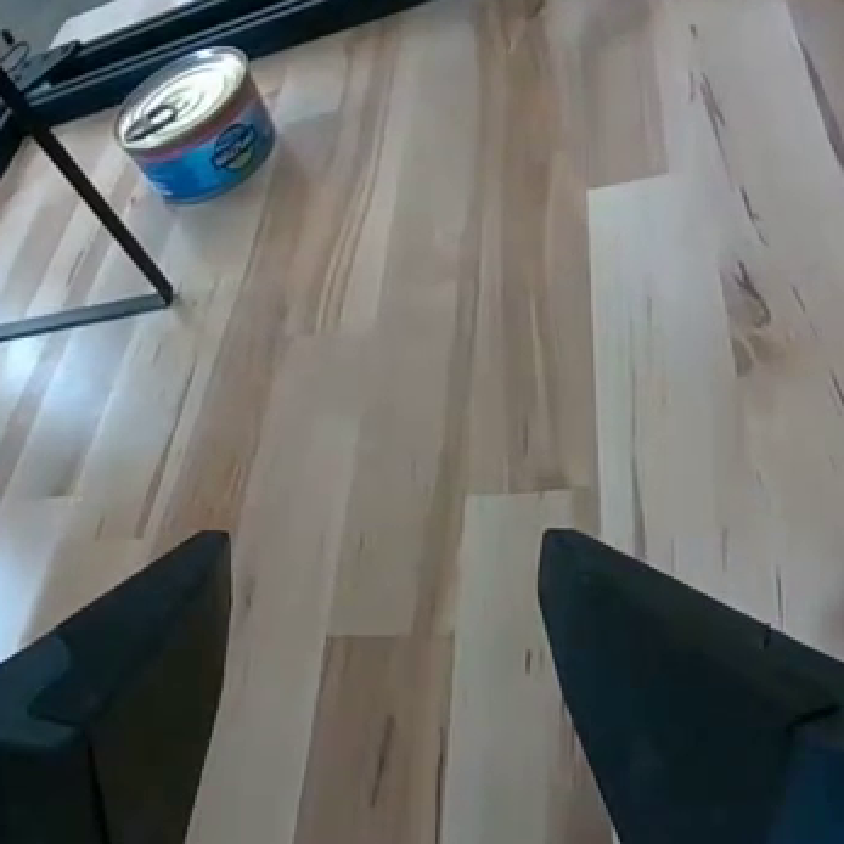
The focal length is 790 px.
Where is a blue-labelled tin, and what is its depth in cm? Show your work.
Position in the image: (198, 132)
Edge pixels: (134, 159), (258, 97)
Size in the image = sqrt((258 - 134)^2 + (159 - 97)^2) = 139 px
Actual size: about 7.5 cm
Depth = focal length * actual size / size in the image = 790 * 7.5 / 139 = 42.6 cm
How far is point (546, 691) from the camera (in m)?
0.22
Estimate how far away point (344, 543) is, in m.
0.28
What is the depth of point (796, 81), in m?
0.32
